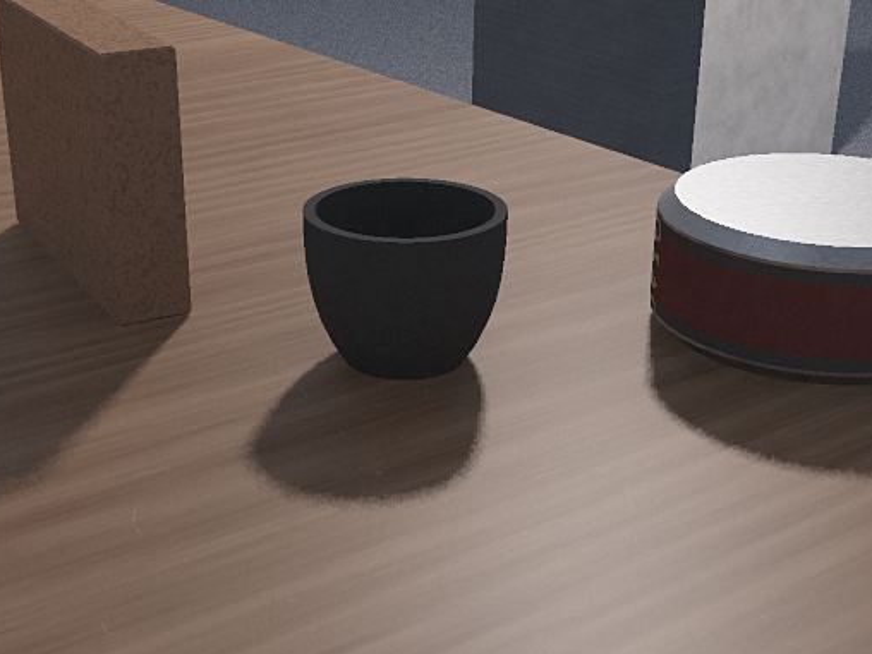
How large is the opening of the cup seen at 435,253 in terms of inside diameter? Around 44 mm.
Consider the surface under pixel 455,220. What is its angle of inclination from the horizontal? Around 87°.
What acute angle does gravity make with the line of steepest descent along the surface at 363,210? Around 2°.
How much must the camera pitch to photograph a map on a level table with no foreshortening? Around 67°.
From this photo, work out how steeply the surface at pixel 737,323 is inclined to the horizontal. Around 90°.
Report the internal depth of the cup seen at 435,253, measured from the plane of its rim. Around 37 mm.
